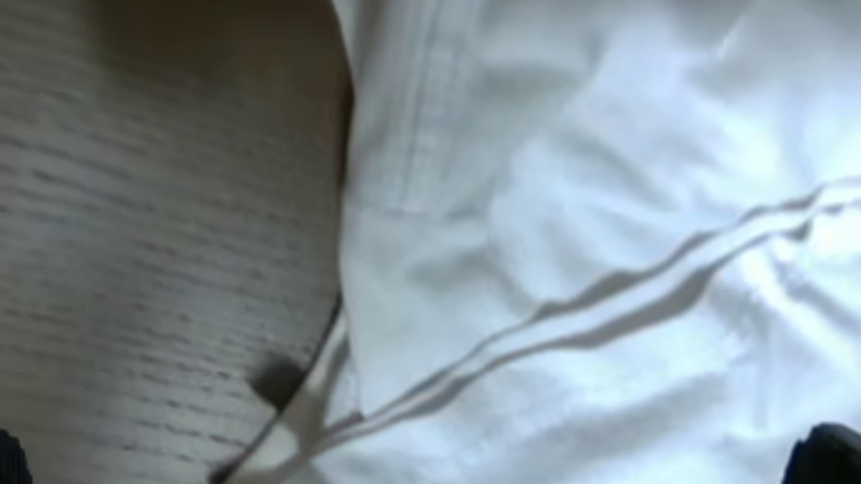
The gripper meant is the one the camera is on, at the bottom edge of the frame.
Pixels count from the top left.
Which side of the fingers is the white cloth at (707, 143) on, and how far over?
2.5 inches right, approximately.
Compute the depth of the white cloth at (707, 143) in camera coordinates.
About 6.8 inches.
